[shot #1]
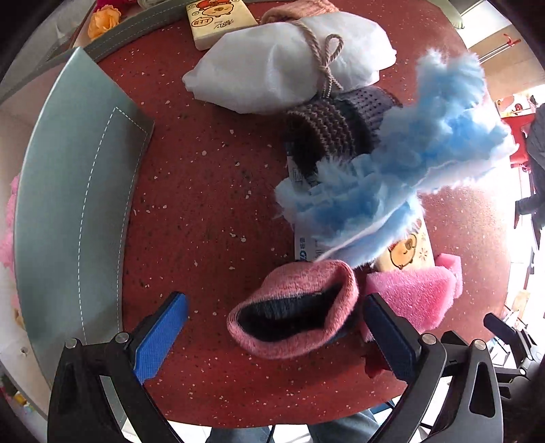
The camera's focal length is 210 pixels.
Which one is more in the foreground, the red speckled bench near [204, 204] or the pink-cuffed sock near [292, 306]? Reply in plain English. Should be the pink-cuffed sock.
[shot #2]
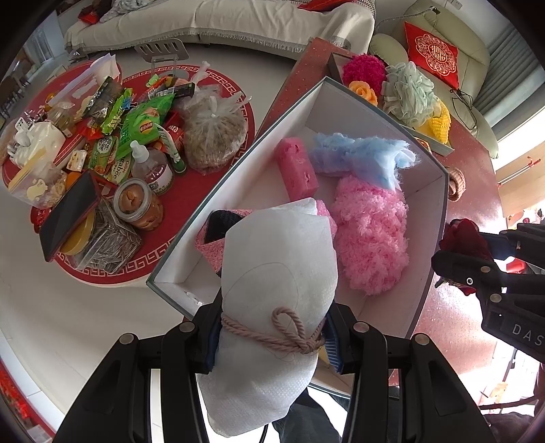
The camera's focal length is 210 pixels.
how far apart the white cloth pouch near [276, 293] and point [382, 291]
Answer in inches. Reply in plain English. They're about 7.9 inches apart.
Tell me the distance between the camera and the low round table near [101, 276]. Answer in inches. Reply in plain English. About 14.5 inches.
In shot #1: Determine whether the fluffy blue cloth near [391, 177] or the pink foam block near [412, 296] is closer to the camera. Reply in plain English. The fluffy blue cloth, I think.
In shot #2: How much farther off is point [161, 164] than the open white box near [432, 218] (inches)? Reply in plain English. I'd say 7.0 inches.
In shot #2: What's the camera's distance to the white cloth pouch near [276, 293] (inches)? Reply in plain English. 3.0 inches, roughly.
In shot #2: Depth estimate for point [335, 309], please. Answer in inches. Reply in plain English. Depth: 3.5 inches.
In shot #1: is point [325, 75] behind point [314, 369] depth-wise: No
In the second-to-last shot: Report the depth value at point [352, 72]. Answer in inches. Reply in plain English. Roughly 2.8 inches.
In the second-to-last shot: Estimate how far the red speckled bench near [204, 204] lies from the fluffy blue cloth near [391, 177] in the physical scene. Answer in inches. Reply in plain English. That's roughly 4.3 inches.
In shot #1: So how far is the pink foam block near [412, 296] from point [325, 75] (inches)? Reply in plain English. approx 5.3 inches
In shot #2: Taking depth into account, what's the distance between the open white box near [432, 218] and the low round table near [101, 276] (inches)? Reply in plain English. Looks like 25.1 inches.
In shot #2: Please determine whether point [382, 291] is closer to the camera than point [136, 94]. Yes
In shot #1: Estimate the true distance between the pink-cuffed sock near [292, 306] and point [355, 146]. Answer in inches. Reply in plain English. approx 3.2 inches
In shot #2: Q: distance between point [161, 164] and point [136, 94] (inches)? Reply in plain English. roughly 12.6 inches
